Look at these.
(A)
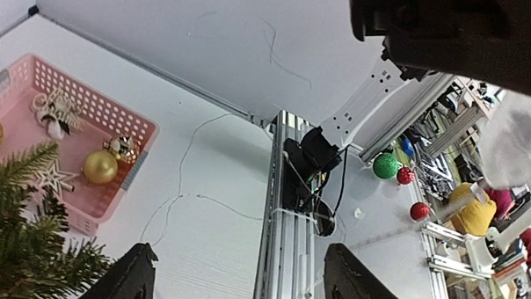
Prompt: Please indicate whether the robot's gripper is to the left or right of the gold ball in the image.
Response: Right.

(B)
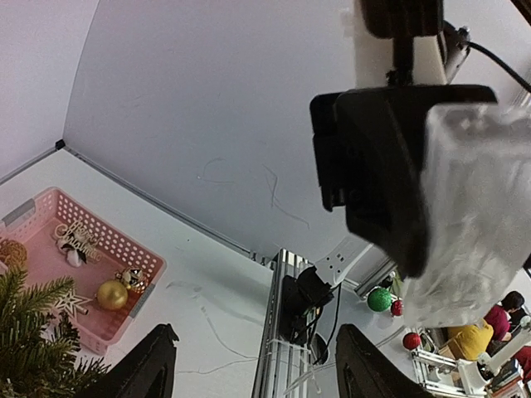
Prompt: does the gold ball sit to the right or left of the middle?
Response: Left.

